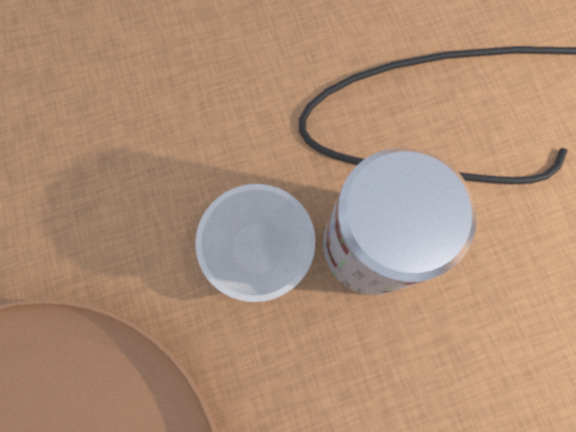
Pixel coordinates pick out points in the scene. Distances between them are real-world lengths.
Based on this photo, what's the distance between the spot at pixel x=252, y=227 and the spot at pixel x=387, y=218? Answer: 134 millimeters.
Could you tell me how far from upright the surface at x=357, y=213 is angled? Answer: 90 degrees.
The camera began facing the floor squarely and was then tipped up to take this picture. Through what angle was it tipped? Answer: 14 degrees.
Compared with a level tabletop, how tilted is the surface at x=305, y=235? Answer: 61 degrees.
